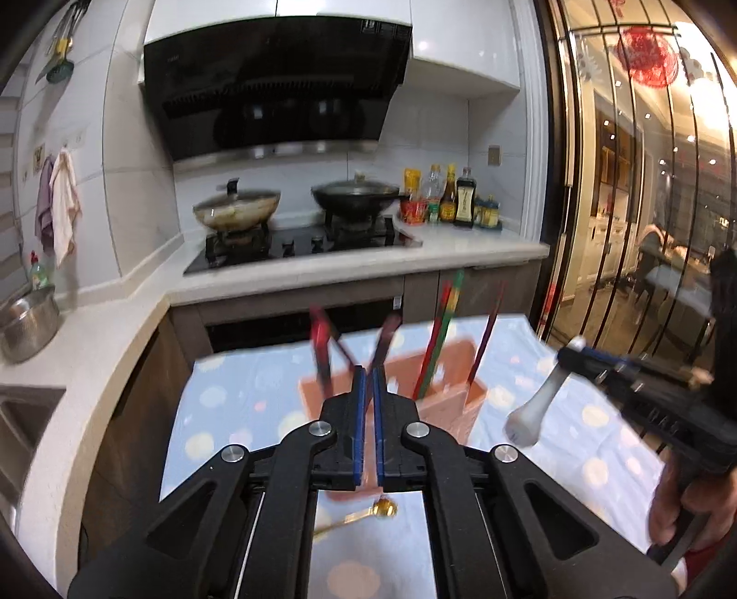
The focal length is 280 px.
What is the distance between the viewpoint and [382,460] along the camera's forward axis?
2.69 inches

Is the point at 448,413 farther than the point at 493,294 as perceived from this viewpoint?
No

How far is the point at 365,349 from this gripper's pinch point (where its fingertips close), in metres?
0.368

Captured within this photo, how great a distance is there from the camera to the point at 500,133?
103.6 centimetres

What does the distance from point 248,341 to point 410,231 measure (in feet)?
2.304

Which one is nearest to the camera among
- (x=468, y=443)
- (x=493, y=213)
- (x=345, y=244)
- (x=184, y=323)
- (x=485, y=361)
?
(x=468, y=443)

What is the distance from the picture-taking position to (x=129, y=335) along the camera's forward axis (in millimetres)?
420

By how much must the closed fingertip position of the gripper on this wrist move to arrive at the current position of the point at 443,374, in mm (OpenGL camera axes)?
(85, -50, -175)

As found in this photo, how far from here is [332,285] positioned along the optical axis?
0.757m

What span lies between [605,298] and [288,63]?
3.427 m

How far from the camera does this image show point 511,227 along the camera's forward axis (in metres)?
1.126

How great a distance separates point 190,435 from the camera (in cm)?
30.5

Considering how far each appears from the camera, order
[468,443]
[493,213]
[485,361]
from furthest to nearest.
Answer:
[493,213] > [485,361] > [468,443]

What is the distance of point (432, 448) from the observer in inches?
2.67

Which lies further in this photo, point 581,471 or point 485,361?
point 485,361

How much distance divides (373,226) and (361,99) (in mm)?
514

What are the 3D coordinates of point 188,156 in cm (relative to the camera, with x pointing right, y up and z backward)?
(-72.6, 57.3, -86.5)

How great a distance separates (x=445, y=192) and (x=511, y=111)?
1.677 feet

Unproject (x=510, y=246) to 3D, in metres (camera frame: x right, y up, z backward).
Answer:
(0.519, 0.194, -0.939)

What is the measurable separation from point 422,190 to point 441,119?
401 mm

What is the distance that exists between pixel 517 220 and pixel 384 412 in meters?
1.242

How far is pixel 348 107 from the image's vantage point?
915 mm

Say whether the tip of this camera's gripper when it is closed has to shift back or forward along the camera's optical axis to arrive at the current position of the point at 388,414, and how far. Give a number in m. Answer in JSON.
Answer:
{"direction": "back", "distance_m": 0.043}

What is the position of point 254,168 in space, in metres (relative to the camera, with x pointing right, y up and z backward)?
(-0.483, 0.552, -1.041)

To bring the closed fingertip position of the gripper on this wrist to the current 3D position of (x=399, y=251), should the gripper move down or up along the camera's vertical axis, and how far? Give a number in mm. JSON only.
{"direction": "up", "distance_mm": 180}

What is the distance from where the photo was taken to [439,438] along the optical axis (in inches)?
2.82
